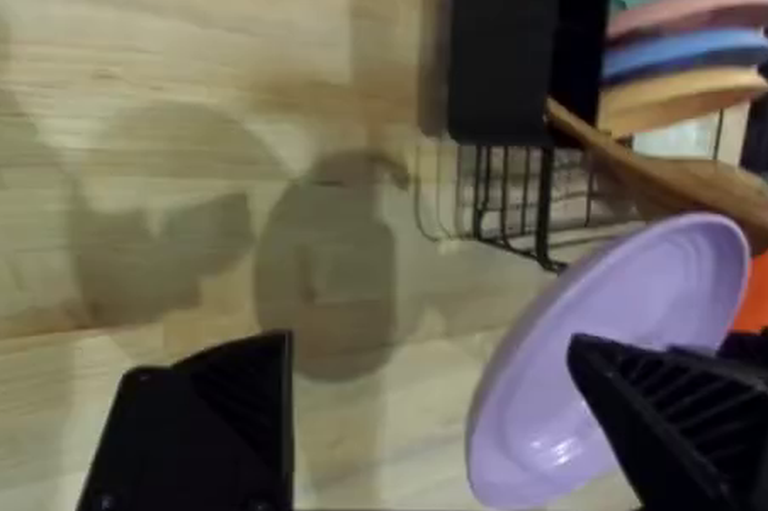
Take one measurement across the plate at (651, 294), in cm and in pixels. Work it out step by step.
Real size ≈ 16.8 cm
Opposite edges: (478, 497), (717, 216)
Apparent size = √((717 - 478)² + (497 - 216)²) = 369 px
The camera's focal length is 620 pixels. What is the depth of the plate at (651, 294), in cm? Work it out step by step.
Distance from the camera = focal length × real size / apparent size = 620 × 16.8 / 369 = 28.2 cm
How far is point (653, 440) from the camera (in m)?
0.151
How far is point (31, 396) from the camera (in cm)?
36.5
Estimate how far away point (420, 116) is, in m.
0.504
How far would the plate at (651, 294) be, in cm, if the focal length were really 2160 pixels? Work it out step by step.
Distance from the camera = focal length × real size / apparent size = 2160 × 16.8 / 369 = 98.3 cm
